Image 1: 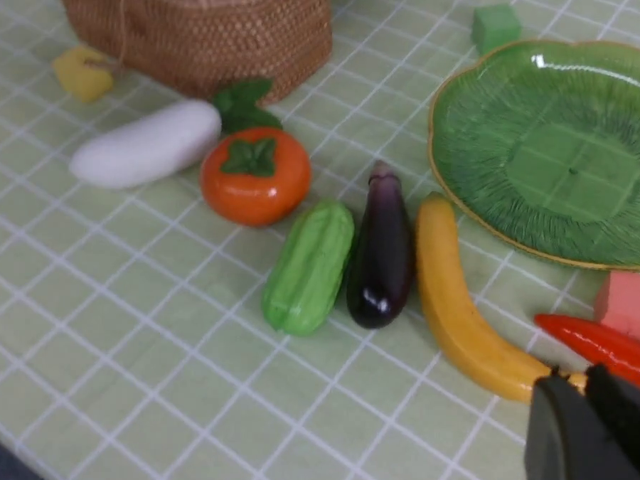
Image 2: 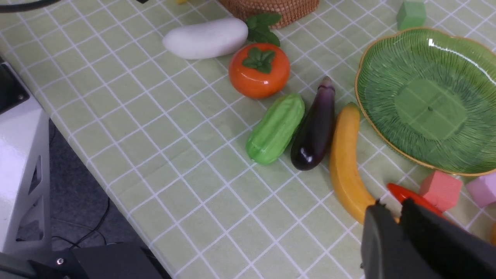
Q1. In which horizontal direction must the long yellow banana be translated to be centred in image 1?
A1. Left

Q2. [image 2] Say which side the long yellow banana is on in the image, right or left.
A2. Right

